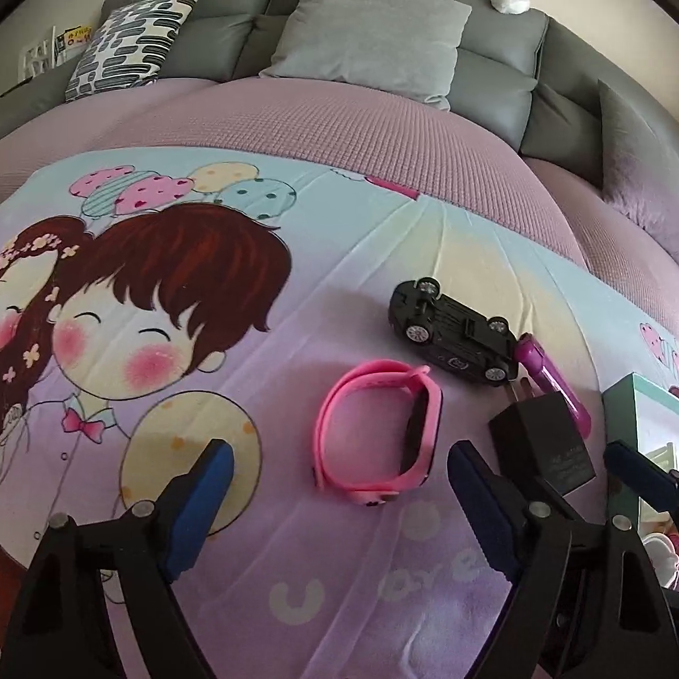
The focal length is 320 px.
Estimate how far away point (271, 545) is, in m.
0.106
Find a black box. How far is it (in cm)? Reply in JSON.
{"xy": [535, 434], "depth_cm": 12.1}
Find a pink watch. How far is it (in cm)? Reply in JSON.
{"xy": [384, 373], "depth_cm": 13.5}
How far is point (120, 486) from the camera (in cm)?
10.4
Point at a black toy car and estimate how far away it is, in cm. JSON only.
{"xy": [454, 338], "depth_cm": 14.2}
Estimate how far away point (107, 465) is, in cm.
10.6
